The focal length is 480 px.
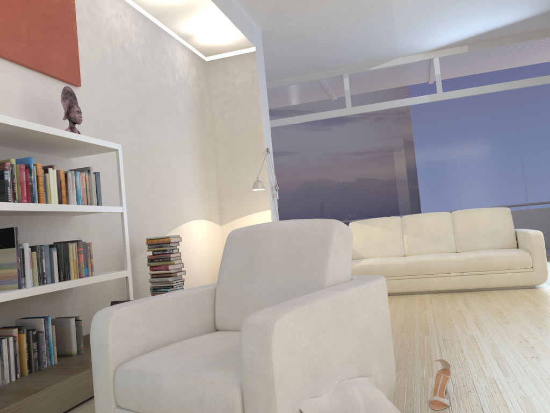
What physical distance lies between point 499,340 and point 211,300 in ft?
6.27

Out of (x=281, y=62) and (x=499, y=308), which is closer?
(x=499, y=308)

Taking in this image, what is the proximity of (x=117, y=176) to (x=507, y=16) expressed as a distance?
6.00m

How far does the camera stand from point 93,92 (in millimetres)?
4023

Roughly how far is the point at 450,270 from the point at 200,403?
403 centimetres

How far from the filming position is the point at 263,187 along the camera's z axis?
5.52m

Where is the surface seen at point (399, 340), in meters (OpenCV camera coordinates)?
(0.84, 0.91, 3.22)

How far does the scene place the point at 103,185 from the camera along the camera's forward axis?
13.2 ft

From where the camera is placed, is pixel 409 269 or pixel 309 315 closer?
pixel 309 315

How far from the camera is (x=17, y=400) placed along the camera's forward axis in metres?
2.14

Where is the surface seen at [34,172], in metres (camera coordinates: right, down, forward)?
(-1.41, -0.20, 2.78)

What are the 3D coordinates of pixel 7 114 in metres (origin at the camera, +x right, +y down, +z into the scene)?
(-1.76, -0.60, 3.13)

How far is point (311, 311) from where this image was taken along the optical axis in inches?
59.9

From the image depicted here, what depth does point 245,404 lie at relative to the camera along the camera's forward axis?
140 centimetres

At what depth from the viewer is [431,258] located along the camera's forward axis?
505cm

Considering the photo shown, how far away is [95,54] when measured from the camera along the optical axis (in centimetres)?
411

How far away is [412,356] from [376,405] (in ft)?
4.20

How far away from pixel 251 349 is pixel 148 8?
452cm

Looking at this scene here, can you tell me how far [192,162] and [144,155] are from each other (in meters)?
1.04

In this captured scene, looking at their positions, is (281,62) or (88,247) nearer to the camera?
(88,247)

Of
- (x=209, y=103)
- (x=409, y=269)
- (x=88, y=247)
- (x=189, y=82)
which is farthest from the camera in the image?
(x=209, y=103)

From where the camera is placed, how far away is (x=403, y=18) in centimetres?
661

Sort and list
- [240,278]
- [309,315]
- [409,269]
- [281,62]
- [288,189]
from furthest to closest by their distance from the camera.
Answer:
[288,189] → [281,62] → [409,269] → [240,278] → [309,315]
